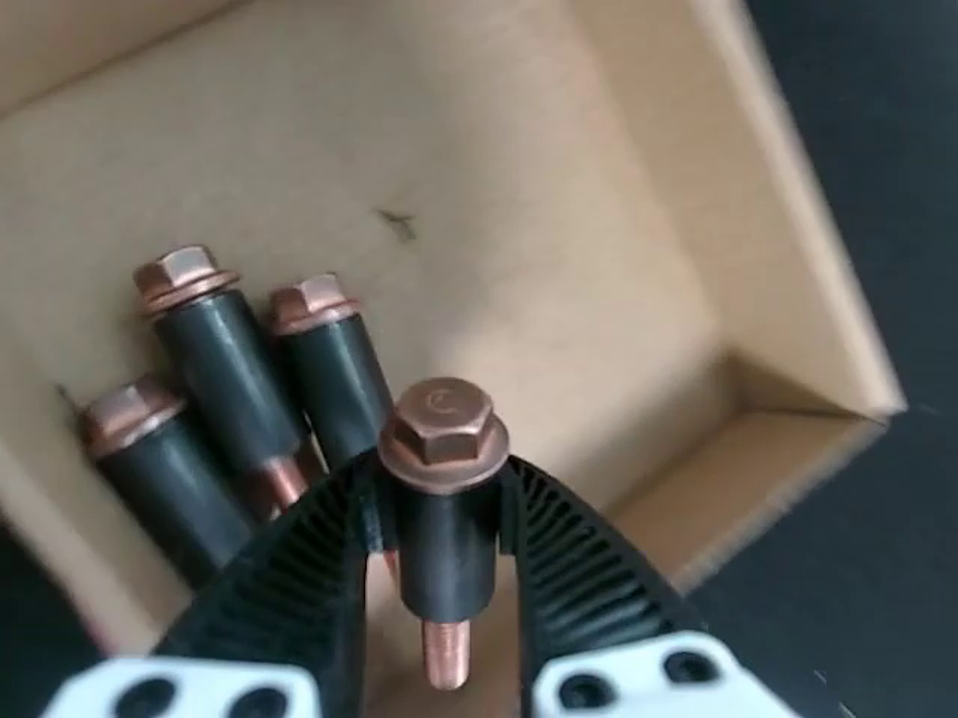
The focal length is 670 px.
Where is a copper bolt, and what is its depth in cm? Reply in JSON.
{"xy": [184, 275], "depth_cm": 14.4}
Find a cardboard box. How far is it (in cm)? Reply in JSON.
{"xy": [623, 261], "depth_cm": 18.9}
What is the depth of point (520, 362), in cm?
18.2
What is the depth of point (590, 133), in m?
0.183
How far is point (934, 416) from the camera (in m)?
0.219
